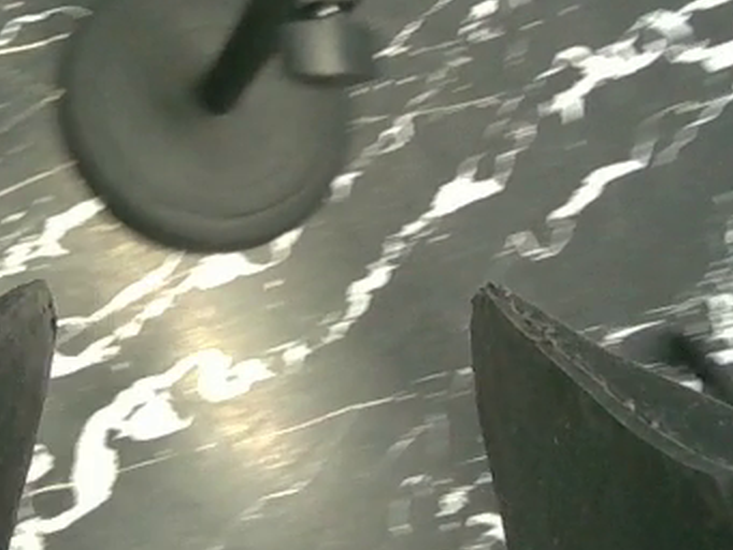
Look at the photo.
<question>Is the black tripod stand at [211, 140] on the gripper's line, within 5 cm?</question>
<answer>No.</answer>
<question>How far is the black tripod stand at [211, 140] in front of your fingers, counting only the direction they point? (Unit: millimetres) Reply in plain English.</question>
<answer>Only counting the approach direction, the black tripod stand at [211, 140] is forward of the fingertip plane by 144 mm.</answer>
